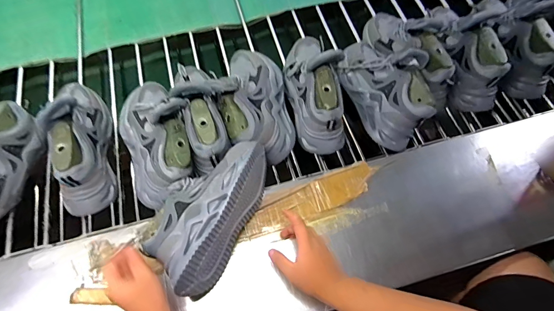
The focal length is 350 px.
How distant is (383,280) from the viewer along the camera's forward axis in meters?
0.603

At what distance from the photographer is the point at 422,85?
702 mm

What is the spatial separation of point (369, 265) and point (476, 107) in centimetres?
45.3

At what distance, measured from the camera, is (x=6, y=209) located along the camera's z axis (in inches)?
25.48

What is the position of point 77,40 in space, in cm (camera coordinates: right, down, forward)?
(-51.2, -29.4, 88.4)

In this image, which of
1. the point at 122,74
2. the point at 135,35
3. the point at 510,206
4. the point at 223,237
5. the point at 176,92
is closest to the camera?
the point at 223,237

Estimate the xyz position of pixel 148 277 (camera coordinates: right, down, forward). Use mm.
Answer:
(-187, 178, 500)

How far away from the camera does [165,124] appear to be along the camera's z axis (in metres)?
0.667

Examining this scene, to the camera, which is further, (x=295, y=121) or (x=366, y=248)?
(x=295, y=121)

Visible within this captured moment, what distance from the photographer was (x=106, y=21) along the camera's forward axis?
91.5 cm

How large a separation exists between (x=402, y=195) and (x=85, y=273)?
23.44 inches

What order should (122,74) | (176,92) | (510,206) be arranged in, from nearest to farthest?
(176,92) → (510,206) → (122,74)

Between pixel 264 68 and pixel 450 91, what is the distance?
430 millimetres

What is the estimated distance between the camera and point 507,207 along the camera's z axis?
70.4 cm

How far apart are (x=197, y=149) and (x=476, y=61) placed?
610 millimetres

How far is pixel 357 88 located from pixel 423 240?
1.125 ft

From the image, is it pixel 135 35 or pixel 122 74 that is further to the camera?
pixel 122 74

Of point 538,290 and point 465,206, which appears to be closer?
point 538,290

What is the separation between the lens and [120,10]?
3.049 feet

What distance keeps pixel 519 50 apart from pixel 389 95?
341 mm

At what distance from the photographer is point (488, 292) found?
668 millimetres

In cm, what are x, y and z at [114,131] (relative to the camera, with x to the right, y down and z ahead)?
(-36.4, -5.4, 77.4)

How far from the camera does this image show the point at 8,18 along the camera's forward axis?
0.931 metres
